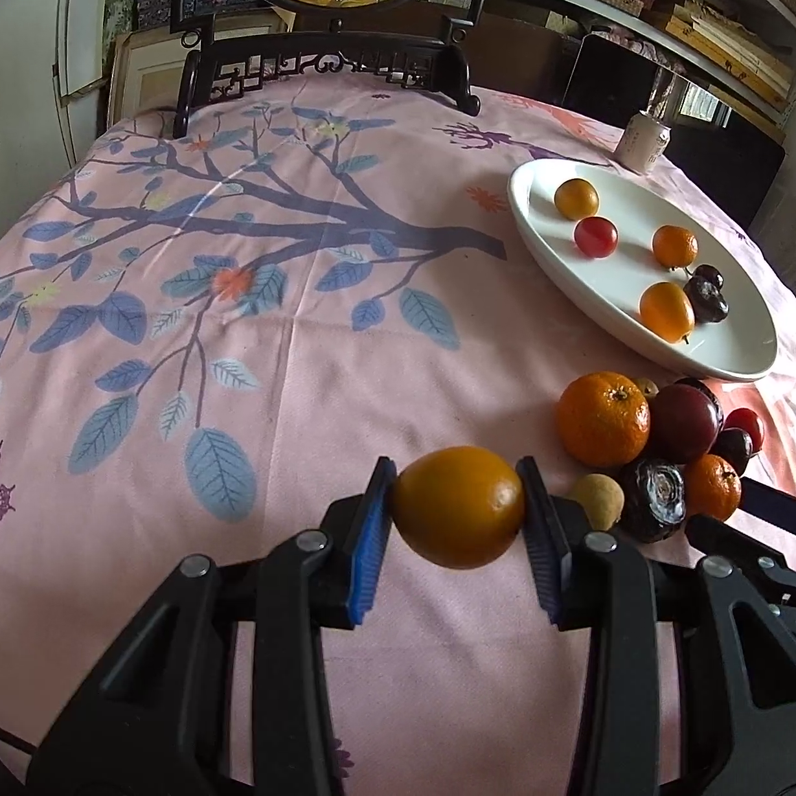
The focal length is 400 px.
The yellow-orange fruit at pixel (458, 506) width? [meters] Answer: 0.034 meters
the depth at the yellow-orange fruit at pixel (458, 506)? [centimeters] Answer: 9.3 centimeters
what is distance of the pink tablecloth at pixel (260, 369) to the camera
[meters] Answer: 0.165 meters
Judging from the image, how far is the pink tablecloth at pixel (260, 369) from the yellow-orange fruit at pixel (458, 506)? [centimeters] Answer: 11.8 centimeters
